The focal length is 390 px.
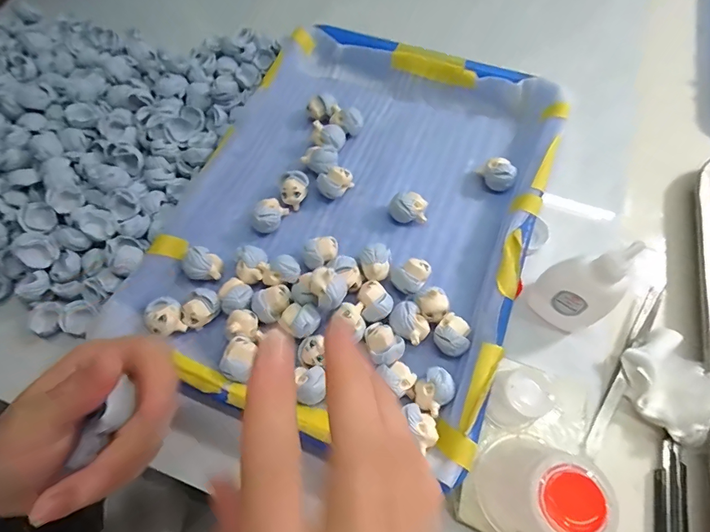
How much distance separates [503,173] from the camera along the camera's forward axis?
0.306 meters

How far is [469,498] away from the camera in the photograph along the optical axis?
23.3 cm

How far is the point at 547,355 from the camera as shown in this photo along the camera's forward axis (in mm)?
275

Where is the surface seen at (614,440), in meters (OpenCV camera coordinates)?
(0.167, 0.113, 0.255)

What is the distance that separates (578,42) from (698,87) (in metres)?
0.120

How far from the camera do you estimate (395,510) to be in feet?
0.396

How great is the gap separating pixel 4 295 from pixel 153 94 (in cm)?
20.0

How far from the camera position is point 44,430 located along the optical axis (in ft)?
0.515

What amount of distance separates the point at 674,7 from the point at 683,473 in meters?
0.433

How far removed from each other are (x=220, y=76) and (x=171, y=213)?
164mm

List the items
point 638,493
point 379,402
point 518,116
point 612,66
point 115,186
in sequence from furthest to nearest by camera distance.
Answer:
1. point 612,66
2. point 518,116
3. point 115,186
4. point 638,493
5. point 379,402

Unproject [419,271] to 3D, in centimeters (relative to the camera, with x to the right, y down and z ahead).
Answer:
(4.5, 0.4, 27.7)

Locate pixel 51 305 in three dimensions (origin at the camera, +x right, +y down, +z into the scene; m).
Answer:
(-0.221, 0.029, 0.287)

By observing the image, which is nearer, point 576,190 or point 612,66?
point 576,190

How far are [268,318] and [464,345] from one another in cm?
13.3

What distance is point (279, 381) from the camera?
13.0 cm

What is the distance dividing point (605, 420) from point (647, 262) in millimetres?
127

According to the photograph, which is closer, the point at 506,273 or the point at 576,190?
the point at 506,273

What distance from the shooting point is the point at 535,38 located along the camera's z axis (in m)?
0.427

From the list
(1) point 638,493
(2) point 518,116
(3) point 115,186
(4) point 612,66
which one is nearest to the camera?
(1) point 638,493

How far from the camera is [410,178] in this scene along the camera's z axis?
32.9 cm

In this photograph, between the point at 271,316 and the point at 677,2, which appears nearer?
the point at 271,316

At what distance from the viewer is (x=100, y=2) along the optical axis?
0.386 m
